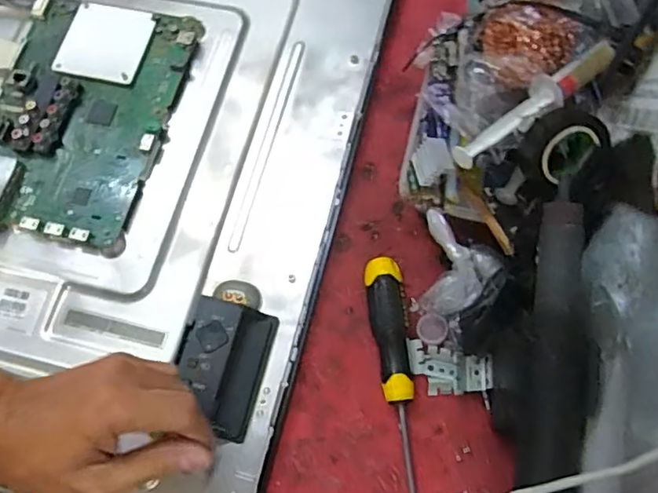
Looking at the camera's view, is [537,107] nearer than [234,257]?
Yes

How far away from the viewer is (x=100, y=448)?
306 mm

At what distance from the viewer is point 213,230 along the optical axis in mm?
469

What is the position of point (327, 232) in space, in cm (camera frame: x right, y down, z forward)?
(-0.1, -1.1, 46.7)

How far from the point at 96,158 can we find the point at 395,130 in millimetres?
248

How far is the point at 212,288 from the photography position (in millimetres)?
446

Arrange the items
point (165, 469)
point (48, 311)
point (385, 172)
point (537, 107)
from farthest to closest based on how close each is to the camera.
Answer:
point (385, 172) > point (48, 311) > point (537, 107) > point (165, 469)

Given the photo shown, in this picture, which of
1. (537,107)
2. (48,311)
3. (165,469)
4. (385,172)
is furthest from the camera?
(385,172)

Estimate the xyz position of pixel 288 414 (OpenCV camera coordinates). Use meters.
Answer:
(-0.029, 0.121, 0.427)

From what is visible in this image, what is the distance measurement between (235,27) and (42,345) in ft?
1.026

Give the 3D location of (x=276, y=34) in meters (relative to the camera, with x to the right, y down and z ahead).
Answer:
(-0.047, -0.190, 0.530)

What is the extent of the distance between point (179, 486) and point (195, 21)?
1.252ft

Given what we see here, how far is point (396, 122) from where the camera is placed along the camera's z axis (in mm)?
509

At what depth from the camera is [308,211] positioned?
0.468 meters

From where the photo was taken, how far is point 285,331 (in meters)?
0.435

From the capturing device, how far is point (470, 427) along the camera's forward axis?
0.417 metres

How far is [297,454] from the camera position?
420mm

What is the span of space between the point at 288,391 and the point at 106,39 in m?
0.343

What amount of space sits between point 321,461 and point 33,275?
10.37 inches

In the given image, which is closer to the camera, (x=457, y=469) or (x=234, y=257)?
(x=457, y=469)

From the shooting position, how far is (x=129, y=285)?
45.6cm

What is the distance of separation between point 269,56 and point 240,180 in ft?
0.398

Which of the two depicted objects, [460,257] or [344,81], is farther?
[344,81]
